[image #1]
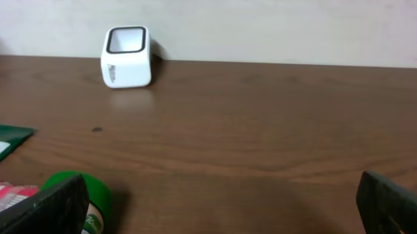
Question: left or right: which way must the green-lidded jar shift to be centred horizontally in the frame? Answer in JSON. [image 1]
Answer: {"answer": "right"}

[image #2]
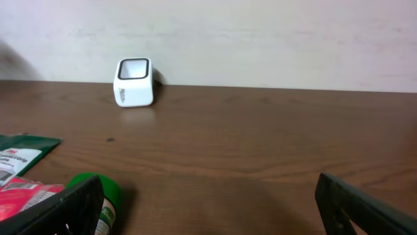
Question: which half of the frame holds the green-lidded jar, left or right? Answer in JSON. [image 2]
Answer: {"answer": "left"}

